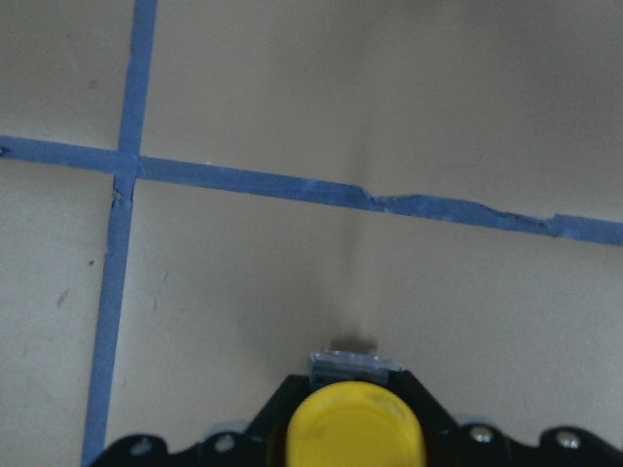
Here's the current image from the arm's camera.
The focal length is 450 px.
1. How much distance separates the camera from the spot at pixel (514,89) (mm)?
190 millimeters.
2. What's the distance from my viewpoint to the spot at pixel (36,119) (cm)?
I'd say 20.0 centimeters.
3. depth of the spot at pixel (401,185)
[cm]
It's 19.4 centimeters away.
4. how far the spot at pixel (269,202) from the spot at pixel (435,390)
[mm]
Approximately 110 millimeters.
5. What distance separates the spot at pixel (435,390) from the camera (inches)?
Estimated at 7.8 inches.
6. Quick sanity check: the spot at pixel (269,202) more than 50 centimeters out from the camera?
No.
